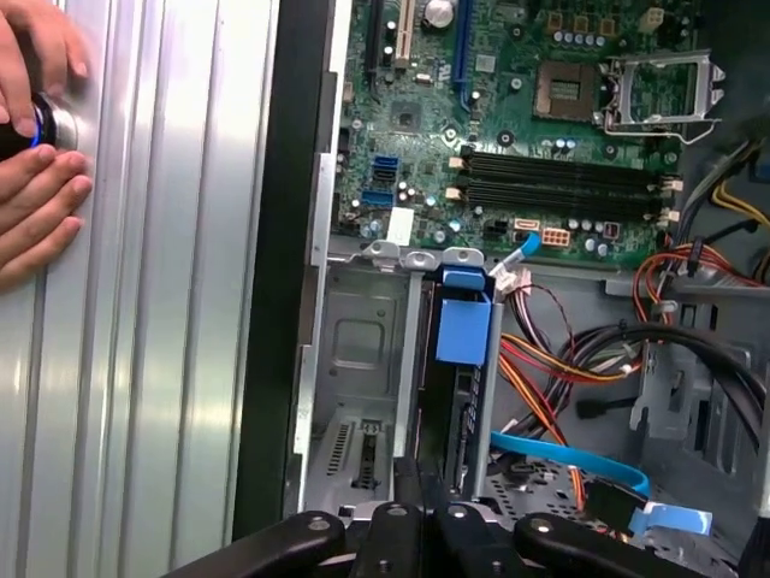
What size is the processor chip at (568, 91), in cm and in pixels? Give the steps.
True size: about 4.0 cm
Endpoints: (537, 88), (593, 94)
Size in pixels = sqrt((593 - 537)^2 + (94 - 88)^2) = 56 px
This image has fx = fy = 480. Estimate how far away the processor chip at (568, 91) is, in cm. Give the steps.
Distance from the camera = focal length * true size / size in pixels = 480 * 4.0 / 56 = 34.3 cm
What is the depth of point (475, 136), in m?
0.335
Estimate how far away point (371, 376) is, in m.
0.358
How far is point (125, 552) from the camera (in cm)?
36.6
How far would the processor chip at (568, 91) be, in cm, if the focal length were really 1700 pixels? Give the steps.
Distance from the camera = focal length * true size / size in pixels = 1700 * 4.0 / 56 = 121.4 cm
